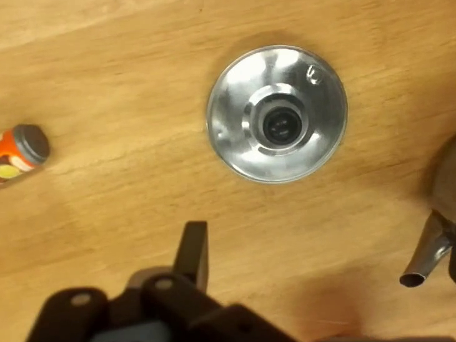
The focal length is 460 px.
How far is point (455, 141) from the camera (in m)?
0.332
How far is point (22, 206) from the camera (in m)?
0.330
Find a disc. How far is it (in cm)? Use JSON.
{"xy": [276, 117], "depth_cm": 29.2}
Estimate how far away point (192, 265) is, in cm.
12.5
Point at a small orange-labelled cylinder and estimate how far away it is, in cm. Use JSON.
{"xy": [12, 154], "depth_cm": 28.4}
